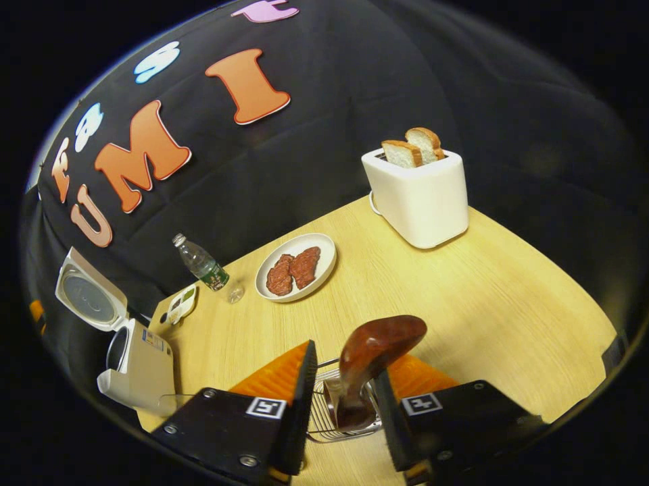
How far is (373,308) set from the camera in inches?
12.00

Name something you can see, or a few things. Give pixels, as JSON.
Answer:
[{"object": "wooden spoon", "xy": [368, 361]}, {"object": "wire chopstick holder", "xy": [324, 412]}]

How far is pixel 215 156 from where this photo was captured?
506 mm

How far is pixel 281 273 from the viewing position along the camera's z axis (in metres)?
0.466

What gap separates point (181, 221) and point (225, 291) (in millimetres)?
334

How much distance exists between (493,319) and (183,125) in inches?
32.01

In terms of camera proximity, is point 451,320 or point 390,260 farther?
point 390,260

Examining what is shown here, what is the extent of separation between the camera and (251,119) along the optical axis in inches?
18.45

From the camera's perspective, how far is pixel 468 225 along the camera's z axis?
1.041 feet

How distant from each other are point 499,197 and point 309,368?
29.77 inches

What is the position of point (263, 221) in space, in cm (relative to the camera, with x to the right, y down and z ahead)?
(-18.7, -7.7, 64.8)

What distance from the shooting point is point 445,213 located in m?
0.289

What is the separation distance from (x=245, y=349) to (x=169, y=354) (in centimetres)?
25.9

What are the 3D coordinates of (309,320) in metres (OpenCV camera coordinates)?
(-0.026, 0.147, 0.342)

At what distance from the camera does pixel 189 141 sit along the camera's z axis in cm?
45.9

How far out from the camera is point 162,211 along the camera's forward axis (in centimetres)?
55.7

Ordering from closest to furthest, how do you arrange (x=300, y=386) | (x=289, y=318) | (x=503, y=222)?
(x=300, y=386)
(x=289, y=318)
(x=503, y=222)

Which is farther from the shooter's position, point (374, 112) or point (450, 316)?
point (374, 112)
